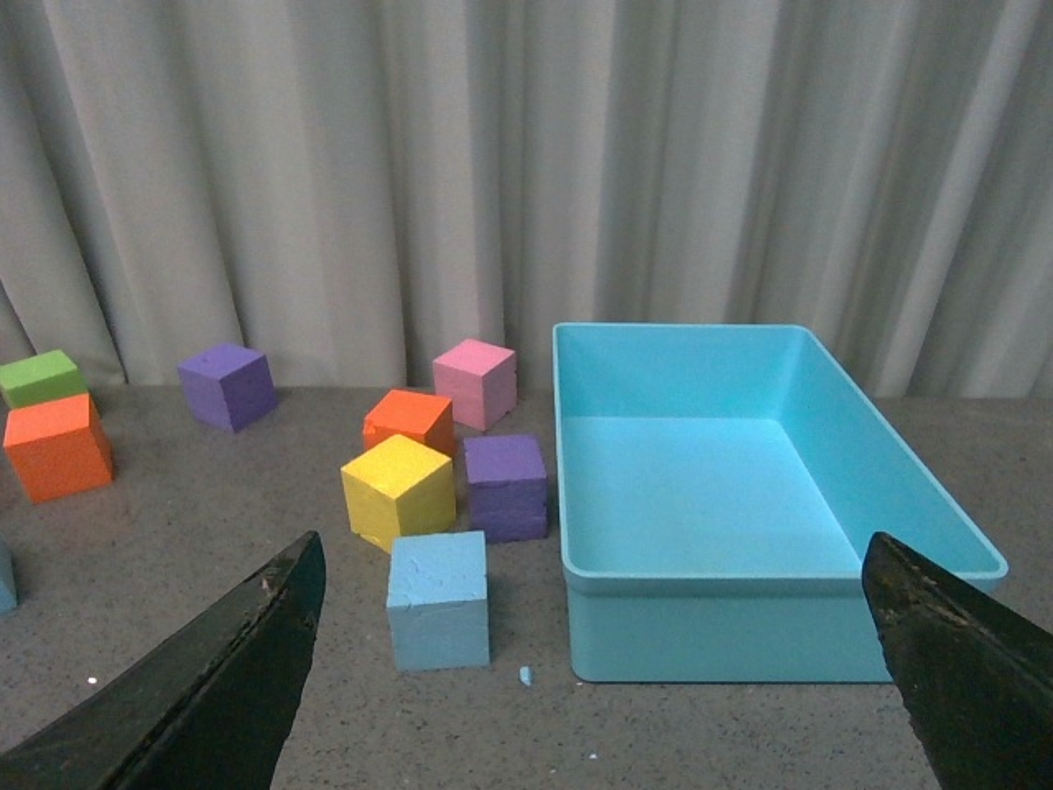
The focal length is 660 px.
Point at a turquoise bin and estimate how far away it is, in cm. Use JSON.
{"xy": [732, 476], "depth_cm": 57.9}
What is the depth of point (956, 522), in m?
0.38
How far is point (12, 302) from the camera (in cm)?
66.3
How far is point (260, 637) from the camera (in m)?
0.08
